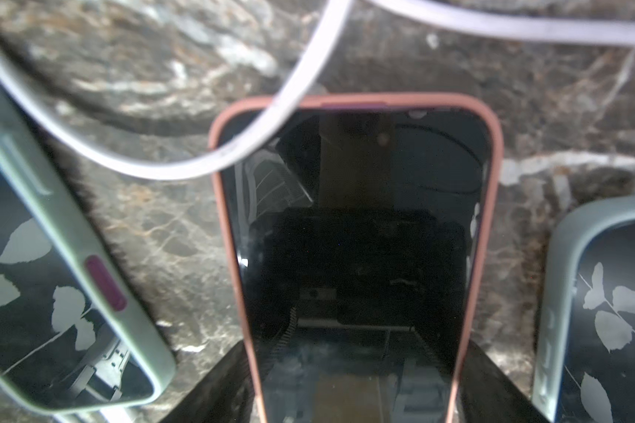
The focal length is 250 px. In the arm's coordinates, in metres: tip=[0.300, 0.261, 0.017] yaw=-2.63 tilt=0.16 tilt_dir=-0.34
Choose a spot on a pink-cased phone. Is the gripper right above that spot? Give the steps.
Pink-cased phone: pixel (354, 209)
Spot straight below the gripper: (353, 347)
Offset right in the image ≈ 0.000 m
Offset up in the image ≈ 0.054 m
Image right, in the arm's axes = (cos(yaw), sin(yaw)) = (cos(-2.63), sin(-2.63)) = (-0.872, -0.490)
Image up, in the arm's axes = (-sin(yaw), cos(yaw)) = (0.490, -0.872)
Move = offset right × image right + offset up × image up = 0.000 × (-0.872, -0.490) + 0.054 × (0.490, -0.872) = (0.026, -0.047) m
New position = tip + move = (0.300, 0.261) + (0.026, -0.047) = (0.326, 0.214) m
Distance to move = √(0.026² + (-0.047)²) = 0.054 m
Lined up (within 0.02 m)? 0.054 ≥ 0.02, so no
